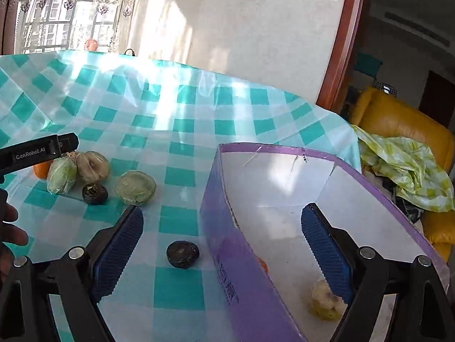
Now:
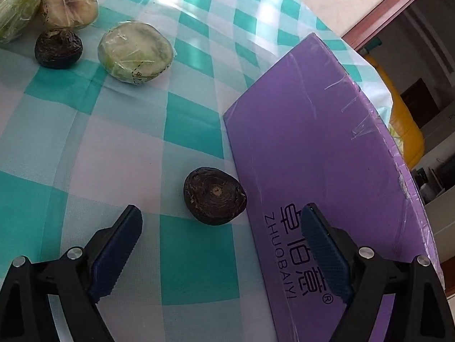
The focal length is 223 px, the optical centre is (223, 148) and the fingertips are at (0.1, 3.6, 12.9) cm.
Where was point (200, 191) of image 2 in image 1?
[172, 252]
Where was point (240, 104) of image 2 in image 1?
[205, 198]
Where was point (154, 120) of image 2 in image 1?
[153, 222]
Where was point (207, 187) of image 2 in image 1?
[176, 249]
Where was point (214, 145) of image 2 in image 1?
[192, 229]
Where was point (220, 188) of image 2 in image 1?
[183, 249]
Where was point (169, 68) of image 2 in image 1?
[156, 192]
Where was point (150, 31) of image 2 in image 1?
[139, 174]
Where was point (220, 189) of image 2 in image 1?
[183, 249]
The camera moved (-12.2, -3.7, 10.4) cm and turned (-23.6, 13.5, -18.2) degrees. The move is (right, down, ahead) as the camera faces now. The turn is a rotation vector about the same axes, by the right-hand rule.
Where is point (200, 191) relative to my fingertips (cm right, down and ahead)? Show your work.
Match in image 1: (172, 252)
Lens distortion: too large to triangulate
Depth by eye ≈ 13.3 cm
Right of the camera = (x - centre x) * depth / focal length = (200 - 223) * 13.3 / 223 = -1.4 cm
Down from the camera = (y - centre y) * depth / focal length = (191 - 148) * 13.3 / 223 = 2.6 cm
From the fingertips = (right, down, depth) - fingertips = (-1.4, 2.6, 13.3) - (0.1, 3.6, 12.9) = (-1.5, -1.0, 0.4) cm
Is that point where the fingertips would close? maybe
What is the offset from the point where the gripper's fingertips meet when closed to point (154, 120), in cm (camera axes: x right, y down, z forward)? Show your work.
Match in image 1: (153, 222)
Lens distortion: too large to triangulate
Depth by eye ≈ 16.5 cm
Right of the camera ≈ -5.3 cm
Down from the camera ≈ -2.1 cm
From the fingertips = (right, down, depth) - fingertips = (-5.3, -2.1, 16.5) - (0.1, 3.6, 12.9) = (-5.4, -5.7, 3.6) cm
Is that point where the fingertips would close? no
